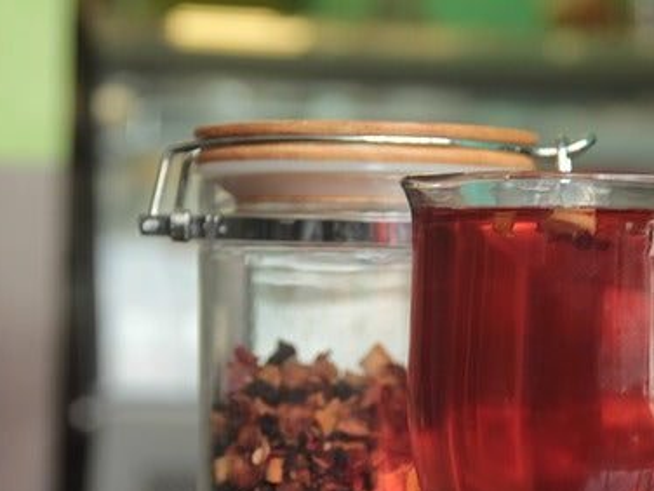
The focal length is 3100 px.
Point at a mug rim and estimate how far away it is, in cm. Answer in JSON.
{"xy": [604, 178], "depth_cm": 74.5}
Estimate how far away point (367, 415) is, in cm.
84.4
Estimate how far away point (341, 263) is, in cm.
87.3
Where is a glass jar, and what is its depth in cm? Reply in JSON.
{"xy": [315, 366], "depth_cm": 85.8}
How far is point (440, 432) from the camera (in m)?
0.77
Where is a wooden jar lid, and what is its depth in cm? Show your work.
Pixel: (348, 159)
Edges: (202, 166), (536, 141)
Apparent size = sqrt((536 - 202)^2 + (166 - 141)^2) = 335 px
Physical size: about 9.2 cm
Distance from the camera = focal length * physical size / apparent size = 3100 * 9.2 / 335 = 85.1 cm
